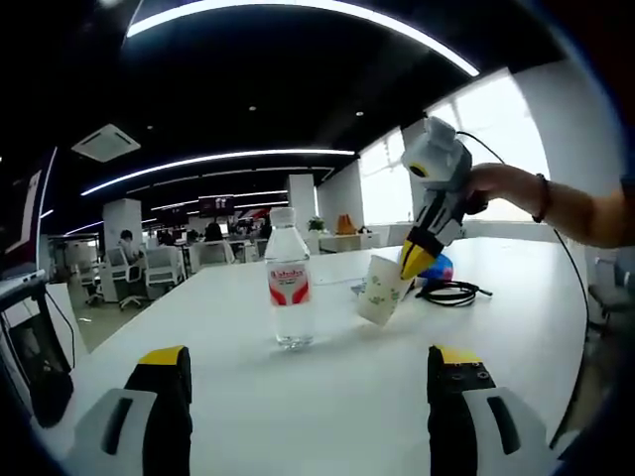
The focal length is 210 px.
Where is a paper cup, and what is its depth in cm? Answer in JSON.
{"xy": [378, 301], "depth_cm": 27.8}
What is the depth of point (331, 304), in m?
0.410
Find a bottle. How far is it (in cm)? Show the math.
Position in the image: (288, 253)
Edges: (268, 279), (310, 276)
Apparent span = √((310 - 268)² + (279 - 276)²) = 42 px
Physical span ≈ 4.8 cm
Distance = focal length × physical span / apparent span = 210 × 4.8 / 42 = 24.0 cm
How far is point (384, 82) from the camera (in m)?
2.047
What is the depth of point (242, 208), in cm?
533.4
